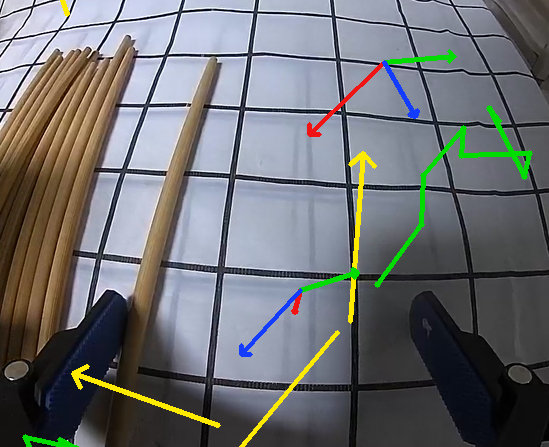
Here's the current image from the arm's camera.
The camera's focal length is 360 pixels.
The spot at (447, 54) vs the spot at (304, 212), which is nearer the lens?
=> The spot at (304, 212).
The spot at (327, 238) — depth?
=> 130mm.
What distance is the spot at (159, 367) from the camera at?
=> 107mm.
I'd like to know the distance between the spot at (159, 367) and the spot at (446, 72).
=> 198mm.
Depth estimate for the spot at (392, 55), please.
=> 175mm.
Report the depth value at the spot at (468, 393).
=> 69mm.
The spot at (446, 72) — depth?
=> 170mm.
